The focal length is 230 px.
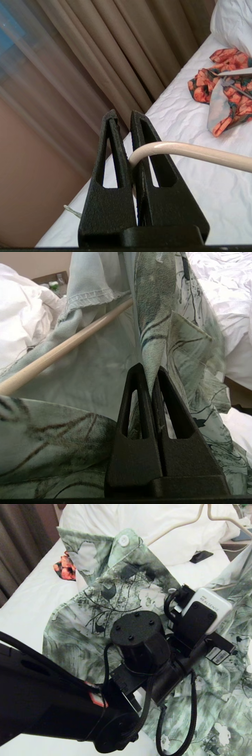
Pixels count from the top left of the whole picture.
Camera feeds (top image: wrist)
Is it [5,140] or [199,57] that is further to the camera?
[5,140]

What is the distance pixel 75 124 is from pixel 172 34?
1.045 m

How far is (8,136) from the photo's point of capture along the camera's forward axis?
1.351m

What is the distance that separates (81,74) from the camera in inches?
62.55

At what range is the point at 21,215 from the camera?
145.6cm

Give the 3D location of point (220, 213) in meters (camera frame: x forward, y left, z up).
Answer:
(0.607, -0.248, -0.233)

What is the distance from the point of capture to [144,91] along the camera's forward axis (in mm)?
1758

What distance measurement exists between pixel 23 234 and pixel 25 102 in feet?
2.958

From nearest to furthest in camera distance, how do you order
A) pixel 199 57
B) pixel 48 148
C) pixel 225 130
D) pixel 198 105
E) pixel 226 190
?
pixel 226 190
pixel 225 130
pixel 198 105
pixel 199 57
pixel 48 148

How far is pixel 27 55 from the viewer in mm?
1320

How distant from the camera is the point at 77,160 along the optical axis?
5.480 ft

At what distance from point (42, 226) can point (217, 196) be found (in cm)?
136.4

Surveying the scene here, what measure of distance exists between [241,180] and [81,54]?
1.208m

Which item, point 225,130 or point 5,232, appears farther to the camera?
point 5,232

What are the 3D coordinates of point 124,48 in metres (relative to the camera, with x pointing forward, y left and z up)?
(1.621, 0.015, 0.561)

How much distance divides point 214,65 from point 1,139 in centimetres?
124.6

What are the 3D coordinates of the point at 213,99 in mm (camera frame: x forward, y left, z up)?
(861, -323, 97)

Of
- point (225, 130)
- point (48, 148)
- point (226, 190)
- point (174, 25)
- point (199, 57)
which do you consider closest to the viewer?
point (226, 190)

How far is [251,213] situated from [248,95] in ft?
1.329

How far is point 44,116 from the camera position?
1.474 metres

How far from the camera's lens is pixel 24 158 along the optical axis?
1.429 metres

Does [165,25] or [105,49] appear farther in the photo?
[165,25]

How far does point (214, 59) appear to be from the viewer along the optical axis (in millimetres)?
1009
